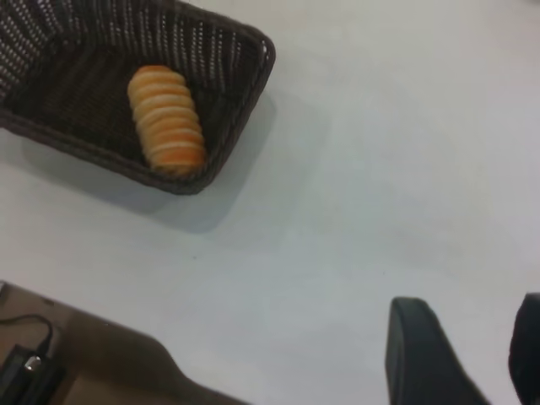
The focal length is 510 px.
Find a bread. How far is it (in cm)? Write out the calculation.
Pixel: (165, 118)
Edges: (135, 129), (196, 111)
Size in pixels = √((196 - 135)² + (129 - 111)²) = 64 px
Actual size ≈ 6.3 cm
Distance = focal length · actual size / size in pixels = 510 · 6.3 / 64 = 50.2 cm
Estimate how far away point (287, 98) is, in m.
0.600
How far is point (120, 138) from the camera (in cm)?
55.8
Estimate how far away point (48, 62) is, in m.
0.598
